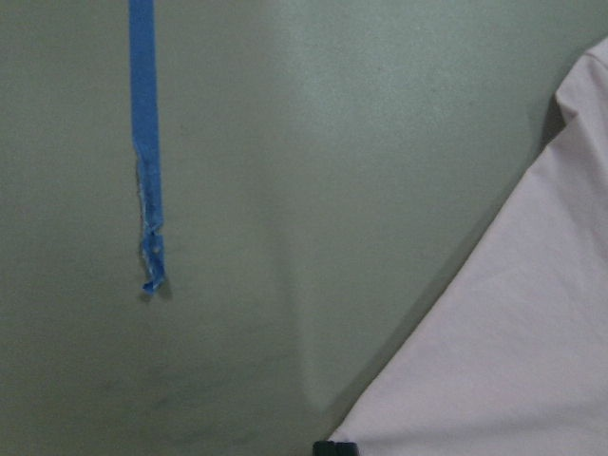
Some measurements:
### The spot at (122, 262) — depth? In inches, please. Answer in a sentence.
The distance from the camera to the spot at (122, 262) is 6.4 inches.

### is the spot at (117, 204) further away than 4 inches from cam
yes

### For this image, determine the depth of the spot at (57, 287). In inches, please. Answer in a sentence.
The distance between the camera and the spot at (57, 287) comes out to 6.2 inches.

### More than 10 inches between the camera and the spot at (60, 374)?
no

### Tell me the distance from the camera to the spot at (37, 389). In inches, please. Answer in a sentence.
The spot at (37, 389) lies at roughly 6.0 inches from the camera.

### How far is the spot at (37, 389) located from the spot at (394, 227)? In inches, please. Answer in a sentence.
As the crow flies, the spot at (37, 389) to the spot at (394, 227) is 5.6 inches.

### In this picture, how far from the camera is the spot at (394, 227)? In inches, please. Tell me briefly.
The camera depth at the spot at (394, 227) is 7.0 inches.

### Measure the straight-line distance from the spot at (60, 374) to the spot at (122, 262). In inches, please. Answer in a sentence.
The distance from the spot at (60, 374) to the spot at (122, 262) is 1.7 inches.

